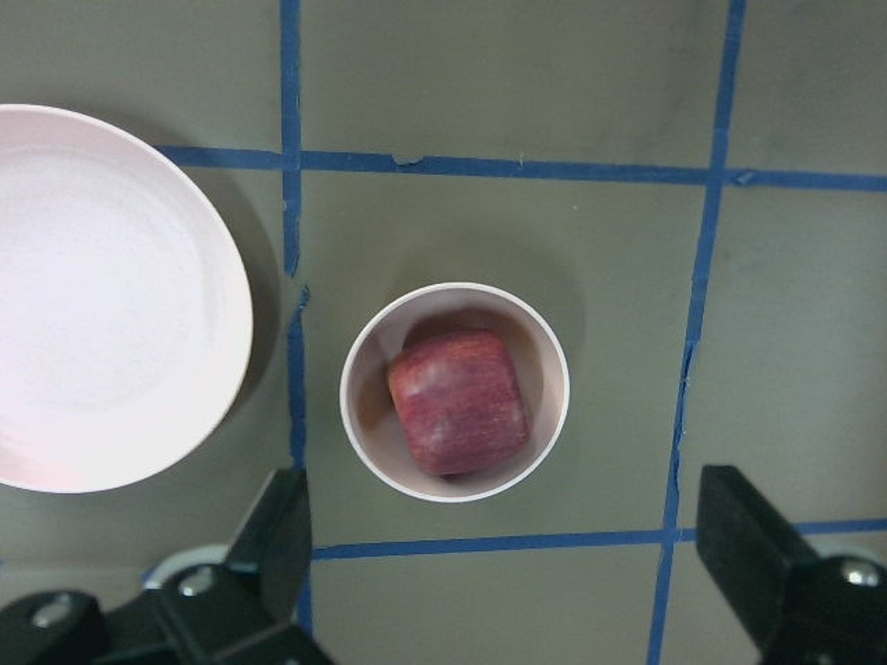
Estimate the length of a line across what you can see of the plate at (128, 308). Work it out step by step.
Real size ≈ 18.2 cm
Opposite edges: (126, 133), (126, 484)
Apparent size = 484 - 133 = 351 px
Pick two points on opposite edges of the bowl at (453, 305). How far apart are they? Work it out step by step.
Real size ≈ 11.8 cm
Opposite edges: (340, 392), (568, 392)
Apparent size = 568 - 340 = 228 px
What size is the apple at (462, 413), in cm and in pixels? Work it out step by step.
Real size ≈ 7.1 cm
Opposite edges: (439, 336), (479, 468)
Apparent size = √((479 - 439)² + (468 - 336)²) = 138 px
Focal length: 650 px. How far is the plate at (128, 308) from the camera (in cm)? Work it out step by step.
Depth = focal length × real size / apparent size = 650 × 18.2 / 351 = 33.7 cm
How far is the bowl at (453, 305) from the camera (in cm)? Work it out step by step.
Depth = focal length × real size / apparent size = 650 × 11.8 / 228 = 33.6 cm
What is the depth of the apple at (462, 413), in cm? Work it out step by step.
Depth = focal length × real size / apparent size = 650 × 7.1 / 138 = 33.4 cm
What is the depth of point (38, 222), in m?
0.330
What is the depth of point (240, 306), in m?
0.336
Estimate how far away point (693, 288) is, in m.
0.393
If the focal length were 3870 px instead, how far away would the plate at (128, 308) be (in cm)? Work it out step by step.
Depth = focal length × real size / apparent size = 3870 × 18.2 / 351 = 200.7 cm
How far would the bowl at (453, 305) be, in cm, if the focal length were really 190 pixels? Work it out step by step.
Depth = focal length × real size / apparent size = 190 × 11.8 / 228 = 9.8 cm
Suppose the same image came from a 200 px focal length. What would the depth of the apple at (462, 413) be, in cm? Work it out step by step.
Depth = focal length × real size / apparent size = 200 × 7.1 / 138 = 10.3 cm
